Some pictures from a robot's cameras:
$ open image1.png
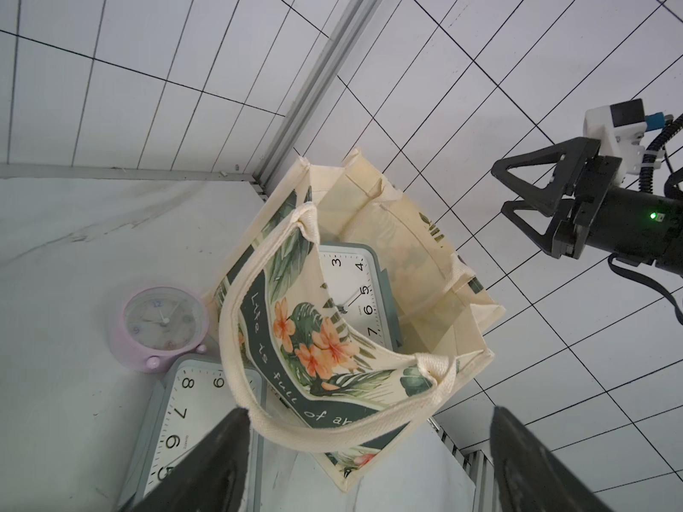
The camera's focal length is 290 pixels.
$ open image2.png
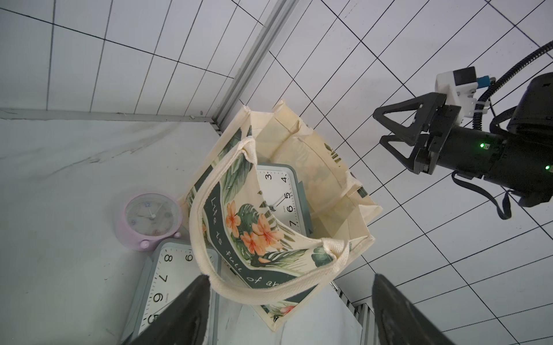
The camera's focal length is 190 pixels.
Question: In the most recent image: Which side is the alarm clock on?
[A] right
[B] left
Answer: [B]

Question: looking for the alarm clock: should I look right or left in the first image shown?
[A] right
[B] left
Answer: [B]

